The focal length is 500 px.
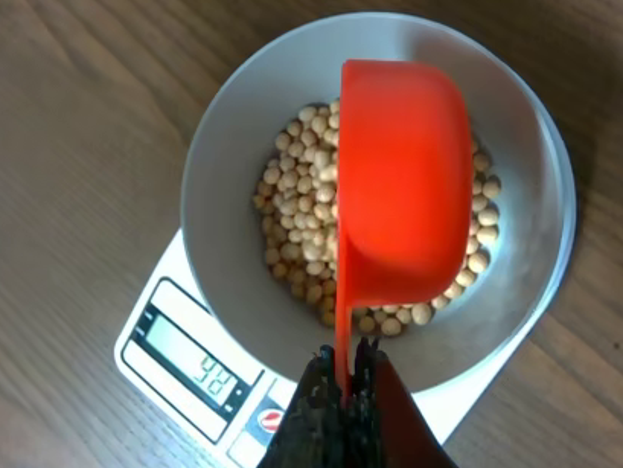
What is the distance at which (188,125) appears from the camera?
0.866ft

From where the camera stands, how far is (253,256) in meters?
0.192

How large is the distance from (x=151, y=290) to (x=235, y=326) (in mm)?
97

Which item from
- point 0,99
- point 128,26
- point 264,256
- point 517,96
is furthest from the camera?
point 0,99

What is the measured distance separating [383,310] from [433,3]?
5.70 inches

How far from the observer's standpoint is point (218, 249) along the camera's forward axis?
17.8cm

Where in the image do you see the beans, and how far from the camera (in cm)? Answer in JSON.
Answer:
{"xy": [296, 211], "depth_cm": 19.1}

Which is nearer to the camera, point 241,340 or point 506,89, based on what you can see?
point 506,89

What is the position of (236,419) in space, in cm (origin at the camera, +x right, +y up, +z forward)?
(-3.5, -8.8, 23.9)

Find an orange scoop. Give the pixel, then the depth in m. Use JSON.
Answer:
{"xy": [404, 191], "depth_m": 0.096}

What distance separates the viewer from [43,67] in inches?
11.49

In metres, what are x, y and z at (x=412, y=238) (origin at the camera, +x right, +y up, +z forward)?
(0.020, -0.001, 0.096)

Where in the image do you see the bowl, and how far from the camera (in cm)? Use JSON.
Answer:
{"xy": [220, 160], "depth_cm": 17.8}

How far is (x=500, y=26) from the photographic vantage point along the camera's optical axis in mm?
217

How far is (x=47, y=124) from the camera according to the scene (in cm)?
29.1

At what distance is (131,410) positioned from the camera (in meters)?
0.276

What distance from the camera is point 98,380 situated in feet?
0.927

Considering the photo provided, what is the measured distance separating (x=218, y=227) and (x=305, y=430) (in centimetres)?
11.7

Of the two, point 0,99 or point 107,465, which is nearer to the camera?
point 107,465

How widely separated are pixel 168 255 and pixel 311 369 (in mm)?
166
